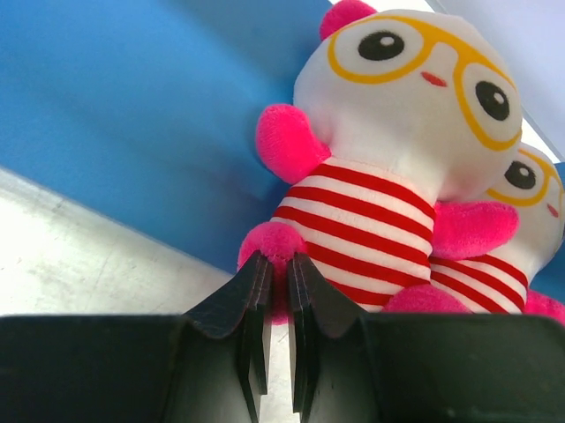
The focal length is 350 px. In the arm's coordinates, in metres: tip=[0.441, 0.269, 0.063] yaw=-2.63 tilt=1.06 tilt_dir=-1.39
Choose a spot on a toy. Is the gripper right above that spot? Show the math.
Toy: pixel (407, 101)
Going straight down, the gripper lands at: (231, 252)
Error right in the picture ~ 0.055 m
Error up in the picture ~ 0.070 m
Picture right, in the arm's axes = (cos(yaw), sin(yaw)) = (cos(-2.63), sin(-2.63)) = (-0.872, -0.490)
Picture up, in the arm's axes = (-sin(yaw), cos(yaw)) = (0.490, -0.872)
Move = error right * picture right + error up * picture up = 0.055 * (-0.872, -0.490) + 0.070 * (0.490, -0.872) = (-0.014, -0.088) m
Target = tip + move = (0.441, 0.269) + (-0.014, -0.088) = (0.427, 0.181) m
Length of the move = sqrt((-0.014)**2 + (-0.088)**2) = 0.089 m
Lined up (within 0.02 m)? 0.089 >= 0.02, so no
